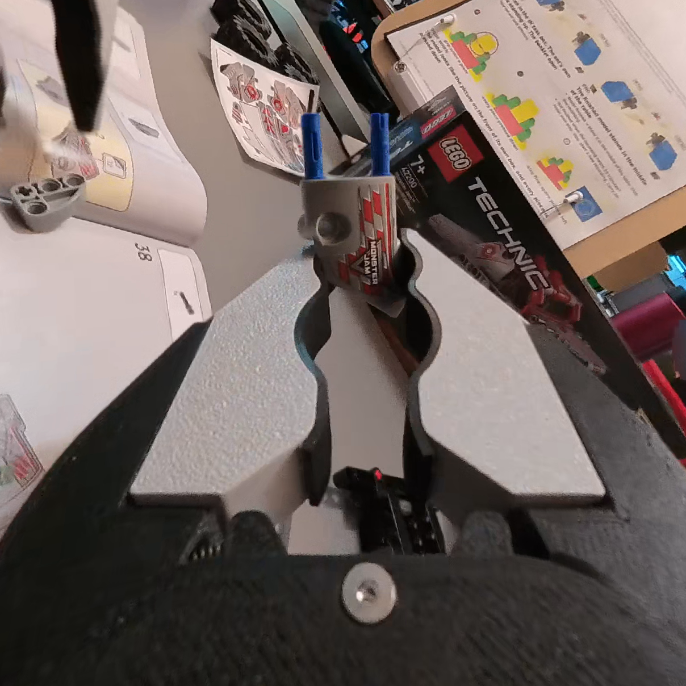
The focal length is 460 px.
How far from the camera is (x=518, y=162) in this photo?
0.42m

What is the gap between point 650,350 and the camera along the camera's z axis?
0.49 meters

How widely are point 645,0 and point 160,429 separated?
2.050ft

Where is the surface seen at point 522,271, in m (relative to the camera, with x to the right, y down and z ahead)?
(0.122, -0.049, 0.299)

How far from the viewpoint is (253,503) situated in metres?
0.07

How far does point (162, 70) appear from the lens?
0.28m

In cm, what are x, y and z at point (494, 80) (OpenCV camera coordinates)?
(15.6, -27.0, 42.7)

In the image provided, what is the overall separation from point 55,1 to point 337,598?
0.18 meters

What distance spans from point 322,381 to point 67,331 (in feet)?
0.39

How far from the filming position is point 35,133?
0.16 meters

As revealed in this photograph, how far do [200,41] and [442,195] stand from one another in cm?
23.6

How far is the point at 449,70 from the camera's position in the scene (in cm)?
42.8

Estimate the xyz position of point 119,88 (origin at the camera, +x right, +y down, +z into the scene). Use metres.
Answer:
(-0.122, -0.140, 0.238)

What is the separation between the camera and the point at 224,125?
1.028 feet

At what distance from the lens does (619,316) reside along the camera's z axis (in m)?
0.51

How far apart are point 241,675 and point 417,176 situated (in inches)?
12.43

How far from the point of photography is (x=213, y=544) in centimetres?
6.8
